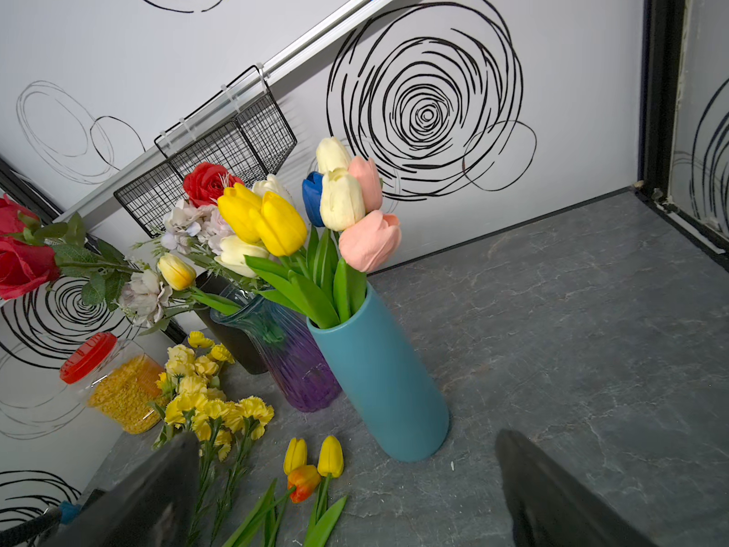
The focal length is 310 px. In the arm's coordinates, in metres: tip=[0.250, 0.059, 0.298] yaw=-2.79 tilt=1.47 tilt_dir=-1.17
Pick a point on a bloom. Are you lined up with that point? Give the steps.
Bloom: at (371, 240)
Where the gripper would land if it went straight down: below the picture
Gap right in the picture ≈ 0.011 m
Gap up in the picture ≈ 0.134 m
Picture right, in the arm's axes = (cos(yaw), sin(yaw)) = (cos(-2.79), sin(-2.79)) = (-0.939, -0.344)
Picture up, in the arm's axes = (-sin(yaw), cos(yaw)) = (0.344, -0.939)
Move = gap right × picture right + gap up × picture up = 0.011 × (-0.939, -0.344) + 0.134 × (0.344, -0.939) = (0.036, -0.130) m
New position = tip + move = (0.250, 0.059) + (0.036, -0.130) = (0.286, -0.071) m
Distance to move = √(0.036² + (-0.130)²) = 0.135 m
Lined up (within 0.02 m)? 0.135 ≥ 0.02, so no
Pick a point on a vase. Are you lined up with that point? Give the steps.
Vase: at (383, 377)
Where the gripper would land if it went straight down: below the picture
Gap right in the picture ≈ -0.034 m
Gap up in the picture ≈ 0.145 m
Picture right, in the arm's axes = (cos(yaw), sin(yaw)) = (cos(-2.79), sin(-2.79)) = (-0.939, -0.344)
Picture up, in the arm's axes = (-sin(yaw), cos(yaw)) = (0.344, -0.939)
Move = gap right × picture right + gap up × picture up = -0.034 × (-0.939, -0.344) + 0.145 × (0.344, -0.939) = (0.082, -0.124) m
New position = tip + move = (0.250, 0.059) + (0.082, -0.124) = (0.332, -0.065) m
Distance to move = √(0.082² + (-0.124)²) = 0.149 m
Lined up (within 0.02 m)? 0.149 ≥ 0.02, so no
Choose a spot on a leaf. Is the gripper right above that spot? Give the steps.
Leaf: at (341, 280)
Where the gripper would land if it went straight down: below the picture
Gap right in the picture ≈ -0.027 m
Gap up in the picture ≈ 0.152 m
Picture right, in the arm's axes = (cos(yaw), sin(yaw)) = (cos(-2.79), sin(-2.79)) = (-0.939, -0.344)
Picture up, in the arm's axes = (-sin(yaw), cos(yaw)) = (0.344, -0.939)
Move = gap right × picture right + gap up × picture up = -0.027 × (-0.939, -0.344) + 0.152 × (0.344, -0.939) = (0.078, -0.133) m
New position = tip + move = (0.250, 0.059) + (0.078, -0.133) = (0.328, -0.074) m
Distance to move = √(0.078² + (-0.133)²) = 0.154 m
Lined up (within 0.02 m)? 0.154 ≥ 0.02, so no
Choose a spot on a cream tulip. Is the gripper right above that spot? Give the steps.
Cream tulip: at (231, 259)
Where the gripper would land if it went straight down: below the picture
Gap right in the picture ≈ -0.107 m
Gap up in the picture ≈ 0.169 m
Picture right, in the arm's axes = (cos(yaw), sin(yaw)) = (cos(-2.79), sin(-2.79)) = (-0.939, -0.344)
Picture up, in the arm's axes = (-sin(yaw), cos(yaw)) = (0.344, -0.939)
Move = gap right × picture right + gap up × picture up = -0.107 × (-0.939, -0.344) + 0.169 × (0.344, -0.939) = (0.159, -0.122) m
New position = tip + move = (0.250, 0.059) + (0.159, -0.122) = (0.409, -0.063) m
Distance to move = √(0.159² + (-0.122)²) = 0.200 m
Lined up (within 0.02 m)? 0.200 ≥ 0.02, so no
